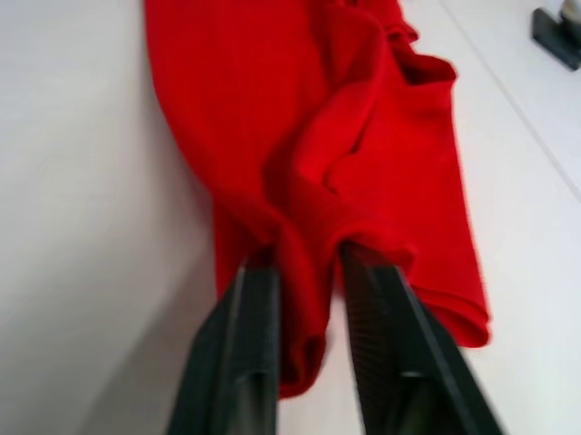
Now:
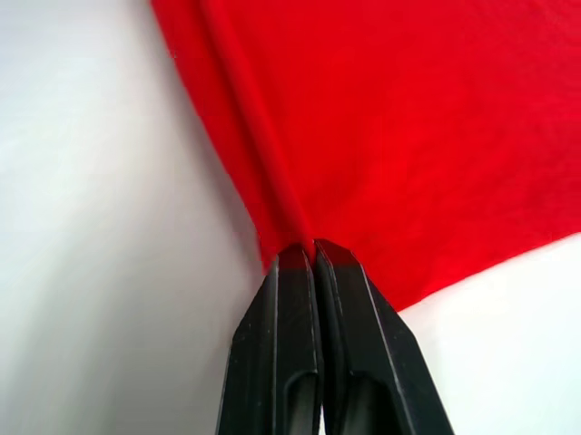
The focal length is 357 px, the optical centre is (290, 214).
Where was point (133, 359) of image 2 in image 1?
out of view
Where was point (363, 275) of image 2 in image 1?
on the gripper
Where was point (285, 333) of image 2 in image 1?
on the gripper
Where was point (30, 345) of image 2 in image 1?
out of view
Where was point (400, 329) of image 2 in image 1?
on the gripper
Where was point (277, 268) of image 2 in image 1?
on the gripper
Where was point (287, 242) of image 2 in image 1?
on the gripper
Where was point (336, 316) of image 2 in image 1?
on the gripper
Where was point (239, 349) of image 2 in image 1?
on the gripper
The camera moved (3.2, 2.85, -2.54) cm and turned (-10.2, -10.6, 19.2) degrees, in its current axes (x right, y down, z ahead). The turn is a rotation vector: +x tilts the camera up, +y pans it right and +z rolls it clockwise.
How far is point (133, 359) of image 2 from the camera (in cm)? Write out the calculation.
Match in image 1: out of view, so can't triangulate
Estimated depth: about 10.7 cm
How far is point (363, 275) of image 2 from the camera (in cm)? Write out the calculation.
Match in image 1: it moves with the camera, so can't triangulate
Estimated depth: about 7.2 cm
